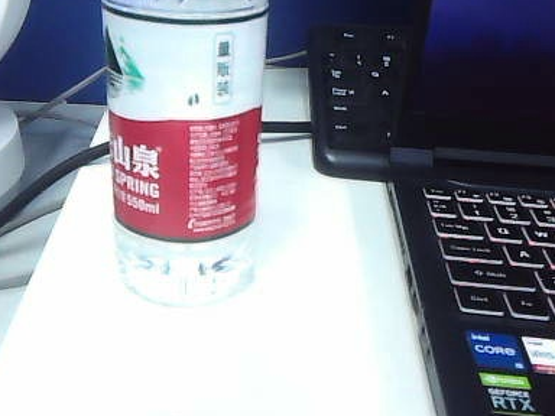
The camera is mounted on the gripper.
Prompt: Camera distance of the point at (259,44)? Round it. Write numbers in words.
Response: twenty-four centimetres

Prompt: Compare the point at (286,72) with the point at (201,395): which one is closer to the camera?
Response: the point at (201,395)

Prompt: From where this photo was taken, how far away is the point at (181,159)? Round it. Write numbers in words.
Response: twenty-five centimetres

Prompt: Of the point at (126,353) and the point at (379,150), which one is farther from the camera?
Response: the point at (379,150)

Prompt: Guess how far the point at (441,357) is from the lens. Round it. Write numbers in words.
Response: twenty-five centimetres

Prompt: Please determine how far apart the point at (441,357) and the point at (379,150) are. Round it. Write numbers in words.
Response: seventeen centimetres

